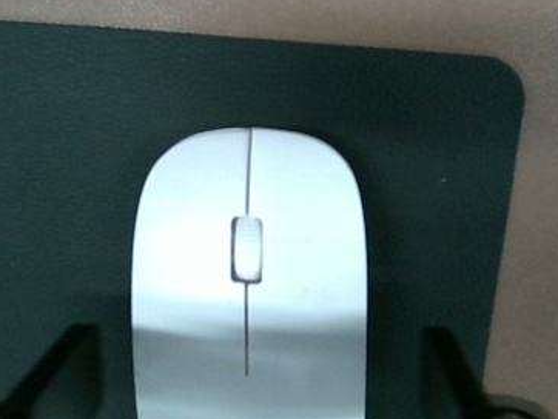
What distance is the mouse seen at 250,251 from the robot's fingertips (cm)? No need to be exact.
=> 4
